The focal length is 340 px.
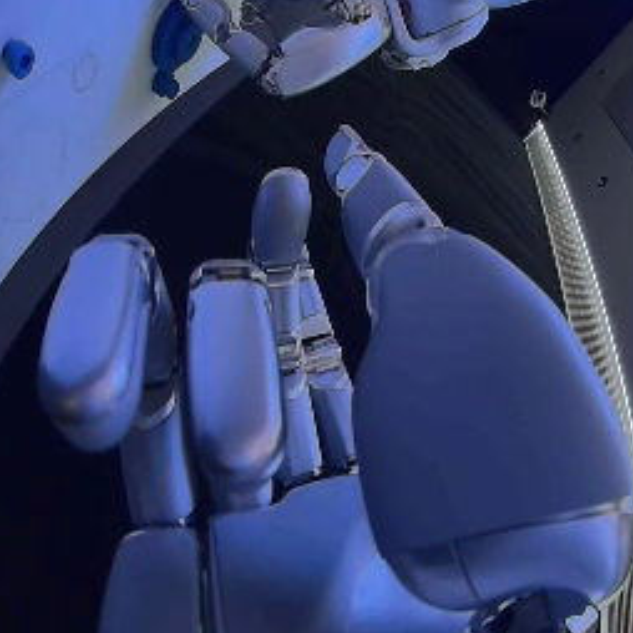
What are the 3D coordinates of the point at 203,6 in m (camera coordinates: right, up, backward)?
(-0.091, 0.176, -0.197)

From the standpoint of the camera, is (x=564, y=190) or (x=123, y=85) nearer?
(x=123, y=85)

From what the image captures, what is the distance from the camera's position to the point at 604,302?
145.2 centimetres

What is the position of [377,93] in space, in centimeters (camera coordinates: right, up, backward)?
(27.3, 86.3, -144.6)

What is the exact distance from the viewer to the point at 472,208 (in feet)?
4.974

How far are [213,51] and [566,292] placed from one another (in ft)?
7.350

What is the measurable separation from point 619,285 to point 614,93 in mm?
1466

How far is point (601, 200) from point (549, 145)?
35.32 inches

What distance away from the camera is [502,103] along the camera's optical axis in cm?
251.2

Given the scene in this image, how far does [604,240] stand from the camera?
1552mm

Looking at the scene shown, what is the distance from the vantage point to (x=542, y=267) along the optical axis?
1751mm

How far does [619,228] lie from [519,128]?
158.6cm

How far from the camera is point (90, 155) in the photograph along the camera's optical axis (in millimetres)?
238

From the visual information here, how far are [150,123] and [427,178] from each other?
131.9 centimetres

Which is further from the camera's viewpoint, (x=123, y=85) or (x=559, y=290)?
(x=559, y=290)

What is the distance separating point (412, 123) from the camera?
1517 millimetres

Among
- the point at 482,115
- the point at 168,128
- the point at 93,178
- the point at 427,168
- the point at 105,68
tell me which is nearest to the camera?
the point at 105,68

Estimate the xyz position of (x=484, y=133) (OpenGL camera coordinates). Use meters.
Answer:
(1.182, 1.051, -2.028)

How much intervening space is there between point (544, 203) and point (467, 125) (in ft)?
3.032

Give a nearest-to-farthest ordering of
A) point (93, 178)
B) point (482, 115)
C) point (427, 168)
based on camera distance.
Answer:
point (93, 178) → point (427, 168) → point (482, 115)

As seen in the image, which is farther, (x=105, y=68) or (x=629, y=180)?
(x=629, y=180)

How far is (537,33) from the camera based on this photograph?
2.047m

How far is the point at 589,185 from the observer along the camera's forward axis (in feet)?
5.795
